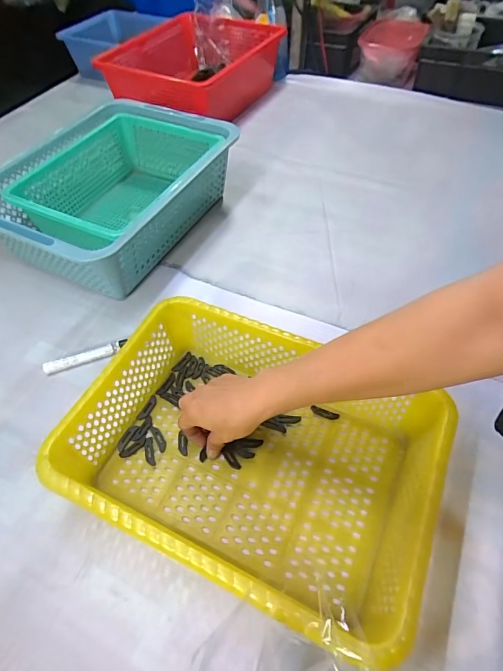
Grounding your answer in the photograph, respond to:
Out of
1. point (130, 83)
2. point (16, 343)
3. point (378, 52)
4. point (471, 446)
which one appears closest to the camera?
point (471, 446)

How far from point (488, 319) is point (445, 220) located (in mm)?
541

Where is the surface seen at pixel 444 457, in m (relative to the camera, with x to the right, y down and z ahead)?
(0.174, 0.110, 0.361)

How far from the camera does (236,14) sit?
3.445 ft

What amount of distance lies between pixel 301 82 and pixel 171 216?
69.7cm

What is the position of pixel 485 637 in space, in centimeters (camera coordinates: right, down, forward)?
(20.6, 26.7, 35.0)

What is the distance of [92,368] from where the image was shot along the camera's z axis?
54.6 centimetres

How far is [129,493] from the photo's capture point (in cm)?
43.9

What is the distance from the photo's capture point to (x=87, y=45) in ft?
3.448

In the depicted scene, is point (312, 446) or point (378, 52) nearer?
point (312, 446)

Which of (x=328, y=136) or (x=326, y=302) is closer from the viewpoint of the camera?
(x=326, y=302)

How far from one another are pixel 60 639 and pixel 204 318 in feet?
1.157

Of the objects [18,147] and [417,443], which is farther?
[18,147]

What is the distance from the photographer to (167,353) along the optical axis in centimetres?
52.5

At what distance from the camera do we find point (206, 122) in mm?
713

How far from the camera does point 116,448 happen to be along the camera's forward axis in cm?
46.8

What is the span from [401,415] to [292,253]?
1.117 ft

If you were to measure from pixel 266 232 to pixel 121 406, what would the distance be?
0.412m

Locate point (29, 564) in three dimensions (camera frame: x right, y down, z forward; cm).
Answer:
(-22.6, 23.4, 39.8)

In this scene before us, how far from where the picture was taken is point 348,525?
0.412 metres

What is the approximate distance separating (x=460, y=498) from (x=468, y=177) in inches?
26.21

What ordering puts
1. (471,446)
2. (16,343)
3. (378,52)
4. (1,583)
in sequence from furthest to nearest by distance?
1. (378,52)
2. (16,343)
3. (471,446)
4. (1,583)

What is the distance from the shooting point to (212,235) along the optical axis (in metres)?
0.713
